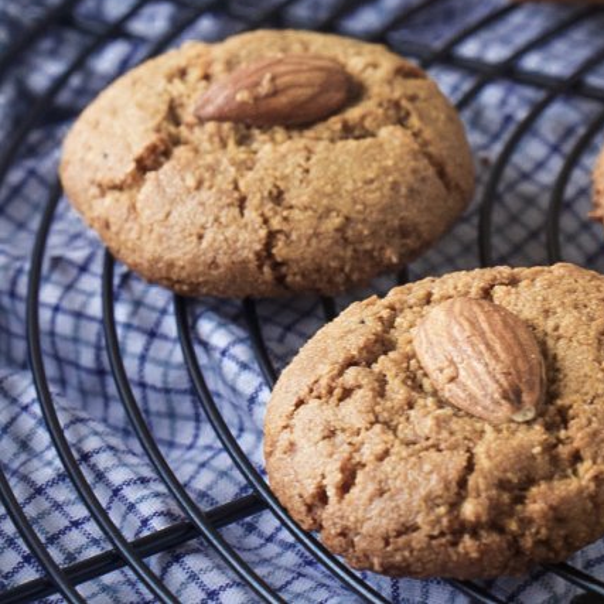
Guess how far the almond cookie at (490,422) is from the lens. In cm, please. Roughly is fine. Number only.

24

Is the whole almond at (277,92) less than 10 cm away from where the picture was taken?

no

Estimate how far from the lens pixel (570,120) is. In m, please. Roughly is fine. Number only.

0.32

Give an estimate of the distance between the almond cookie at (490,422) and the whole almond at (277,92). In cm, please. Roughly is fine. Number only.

7

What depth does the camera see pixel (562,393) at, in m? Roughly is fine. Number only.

0.24

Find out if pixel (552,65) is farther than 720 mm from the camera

no

